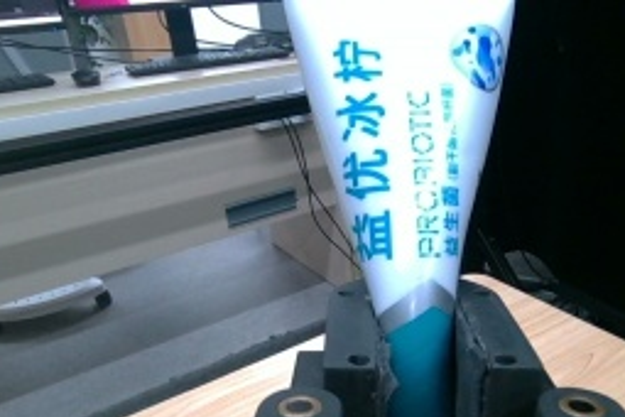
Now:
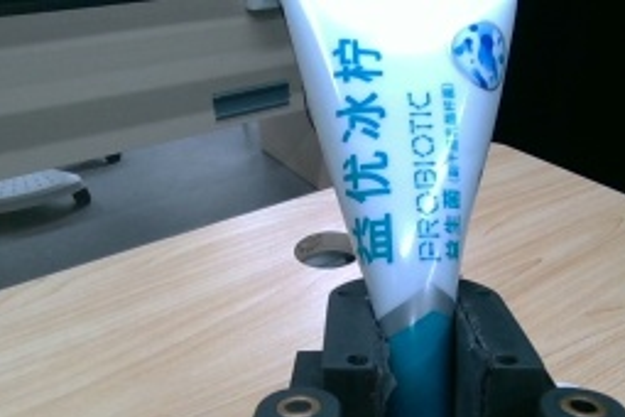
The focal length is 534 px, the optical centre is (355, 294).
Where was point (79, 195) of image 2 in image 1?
[101, 297]
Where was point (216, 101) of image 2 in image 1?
[228, 211]
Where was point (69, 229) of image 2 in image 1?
[91, 331]
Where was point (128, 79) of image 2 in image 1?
[148, 198]
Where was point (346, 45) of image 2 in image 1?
moved
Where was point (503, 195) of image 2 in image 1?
hidden
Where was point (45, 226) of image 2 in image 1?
[68, 330]
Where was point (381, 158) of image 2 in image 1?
moved
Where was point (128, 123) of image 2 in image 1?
[148, 236]
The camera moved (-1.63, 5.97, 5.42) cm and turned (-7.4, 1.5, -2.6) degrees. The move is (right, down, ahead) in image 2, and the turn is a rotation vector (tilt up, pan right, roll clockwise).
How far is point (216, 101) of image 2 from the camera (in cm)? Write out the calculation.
Match in image 1: (228, 211)
Lens distortion: small
Without the rotation = (228, 211) rotated by (7.4, -1.5, 2.6) degrees = (215, 131)
Parallax in y = 131 − 101 = 30 px
Pixels from centre = 131 − 294 = -163 px
Depth = (focal length × move down − pixels from centre × move ahead) ÷ parallax = (534 × 5.97 − (-163) × 5.42) ÷ 30 = (3187.98 − (-883.46)) ÷ 30 = 4071.44 ÷ 30 = 135.7 cm
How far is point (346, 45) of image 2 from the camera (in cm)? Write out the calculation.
Match in image 1: it moved, so can't triangulate
Depth by eye ≈ 8.4 cm
